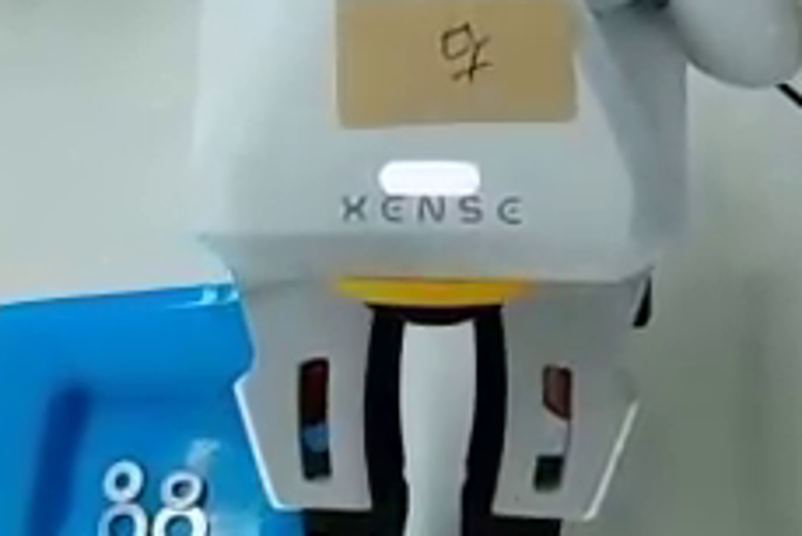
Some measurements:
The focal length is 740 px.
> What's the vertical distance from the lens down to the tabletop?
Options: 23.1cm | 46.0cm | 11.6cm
23.1cm
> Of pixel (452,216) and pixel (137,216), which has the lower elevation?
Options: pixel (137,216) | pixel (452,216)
pixel (137,216)
